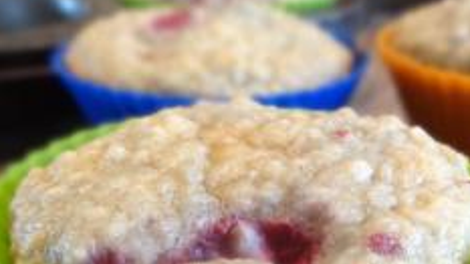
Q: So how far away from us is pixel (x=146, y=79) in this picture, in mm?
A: That's 219 millimetres.
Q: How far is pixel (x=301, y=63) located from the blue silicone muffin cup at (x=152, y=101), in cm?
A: They're about 3.2 centimetres apart.
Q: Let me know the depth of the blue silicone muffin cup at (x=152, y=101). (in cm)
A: Its depth is about 21.4 centimetres.
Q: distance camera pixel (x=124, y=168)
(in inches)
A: Its depth is about 6.5 inches.
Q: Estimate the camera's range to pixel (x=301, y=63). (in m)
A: Roughly 0.225 metres.
